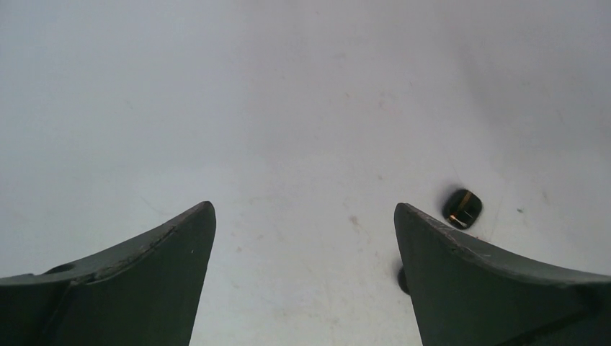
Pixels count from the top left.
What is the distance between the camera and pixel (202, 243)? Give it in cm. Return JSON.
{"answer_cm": 13.4}
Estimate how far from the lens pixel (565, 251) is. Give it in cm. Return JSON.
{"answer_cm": 41.7}
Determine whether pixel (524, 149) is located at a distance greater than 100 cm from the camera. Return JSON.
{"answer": false}
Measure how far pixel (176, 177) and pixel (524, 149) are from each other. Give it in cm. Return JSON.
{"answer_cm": 50.5}
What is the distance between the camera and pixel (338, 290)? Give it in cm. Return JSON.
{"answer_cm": 38.2}
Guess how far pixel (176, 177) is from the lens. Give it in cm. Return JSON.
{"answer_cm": 41.2}
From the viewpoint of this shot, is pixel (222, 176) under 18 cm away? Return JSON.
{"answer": false}
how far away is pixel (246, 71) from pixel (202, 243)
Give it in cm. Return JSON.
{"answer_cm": 38.6}
